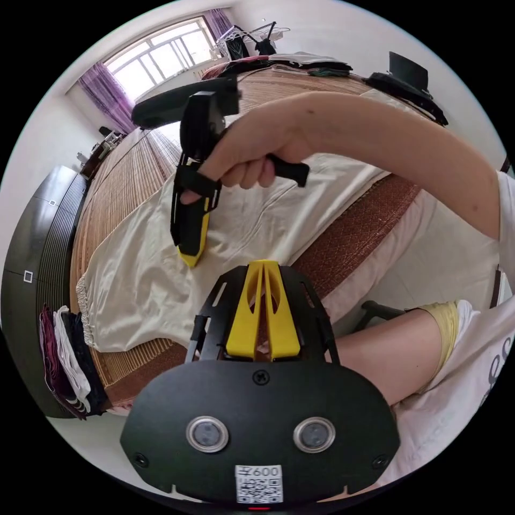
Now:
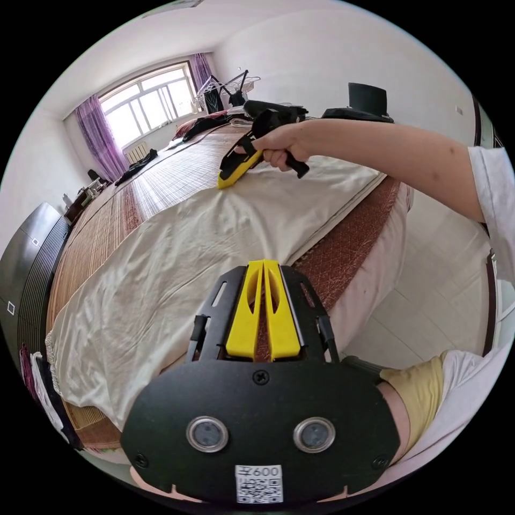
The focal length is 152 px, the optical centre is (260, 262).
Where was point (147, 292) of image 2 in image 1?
[251, 195]
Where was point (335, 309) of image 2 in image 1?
[402, 223]
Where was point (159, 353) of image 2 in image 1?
[279, 243]
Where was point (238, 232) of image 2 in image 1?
[332, 157]
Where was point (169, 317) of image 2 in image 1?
[286, 213]
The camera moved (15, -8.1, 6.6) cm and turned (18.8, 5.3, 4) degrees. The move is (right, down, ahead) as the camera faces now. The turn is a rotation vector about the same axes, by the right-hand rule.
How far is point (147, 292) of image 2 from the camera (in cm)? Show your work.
Same point in image 1: (251, 195)
Lens distortion: too large to triangulate
Estimated depth ≈ 21.9 cm
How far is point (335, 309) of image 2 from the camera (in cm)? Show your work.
Same point in image 1: (402, 223)
Lens distortion: too large to triangulate
Estimated depth ≈ 18.5 cm
